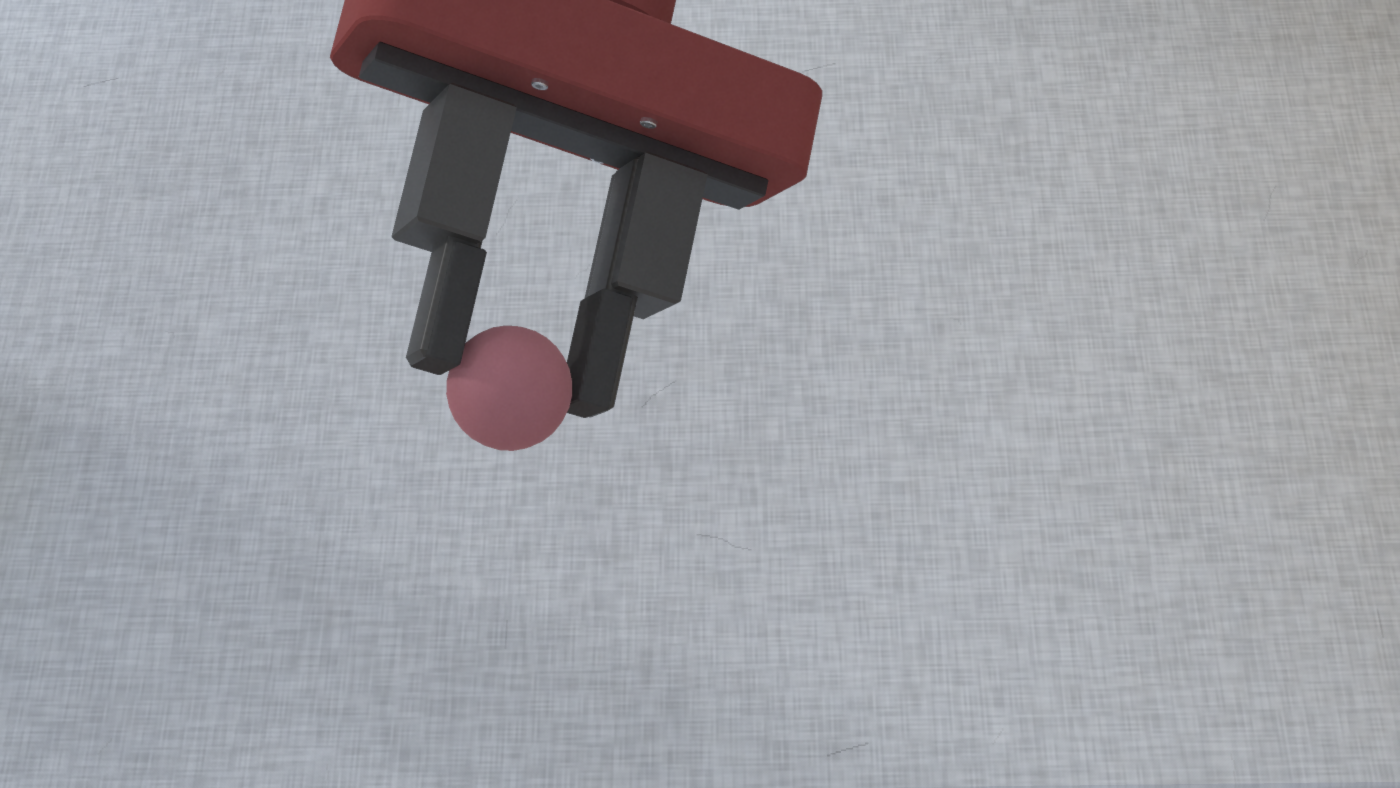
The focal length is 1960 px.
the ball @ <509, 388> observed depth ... 54 cm
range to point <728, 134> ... 57 cm
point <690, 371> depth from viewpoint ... 78 cm
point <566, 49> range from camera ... 55 cm
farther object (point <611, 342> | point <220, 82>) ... Point <220, 82>
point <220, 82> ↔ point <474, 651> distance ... 31 cm
